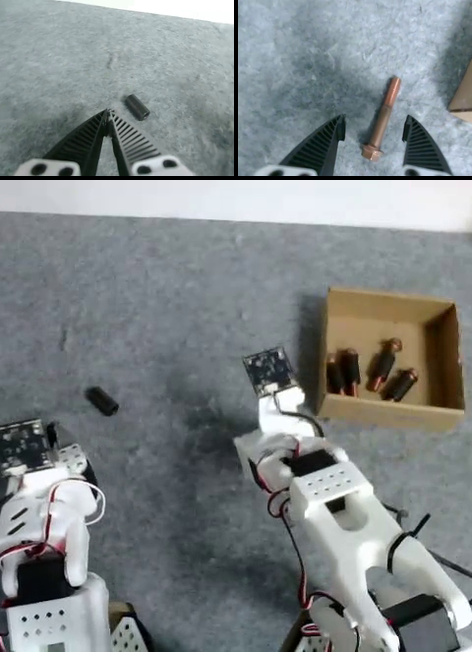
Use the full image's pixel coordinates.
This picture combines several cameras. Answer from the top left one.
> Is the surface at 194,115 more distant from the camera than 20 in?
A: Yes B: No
B: No
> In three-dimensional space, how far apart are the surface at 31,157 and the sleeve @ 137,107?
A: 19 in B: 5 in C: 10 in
B: 5 in
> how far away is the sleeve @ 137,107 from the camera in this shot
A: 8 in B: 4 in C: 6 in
A: 8 in
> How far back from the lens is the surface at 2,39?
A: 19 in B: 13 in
B: 13 in
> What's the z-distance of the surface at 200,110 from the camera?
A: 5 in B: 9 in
B: 9 in
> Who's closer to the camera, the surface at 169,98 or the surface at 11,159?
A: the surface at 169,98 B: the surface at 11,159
B: the surface at 11,159
